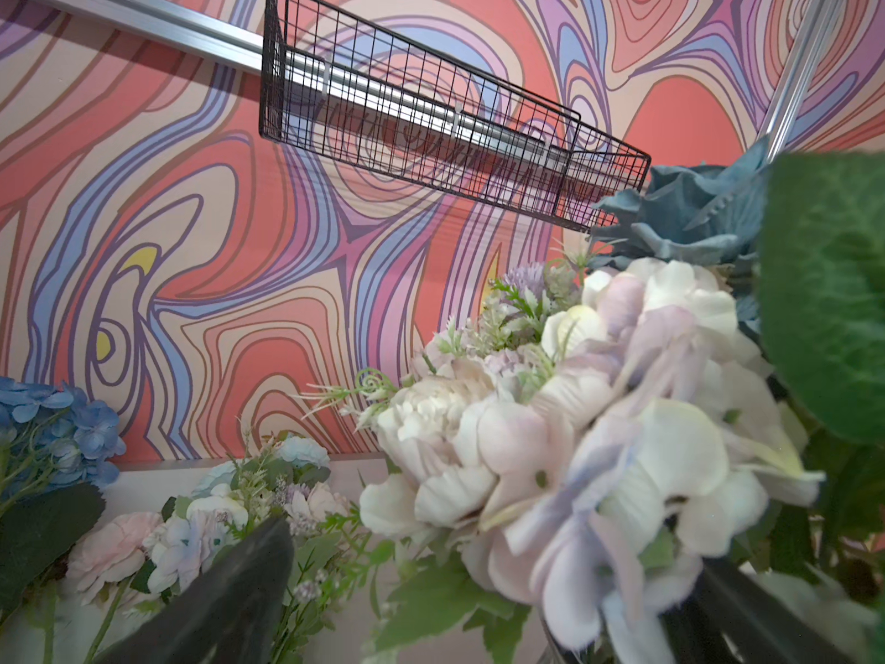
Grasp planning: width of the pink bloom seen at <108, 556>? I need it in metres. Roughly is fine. 0.05 metres
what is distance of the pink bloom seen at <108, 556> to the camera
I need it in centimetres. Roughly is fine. 31 centimetres
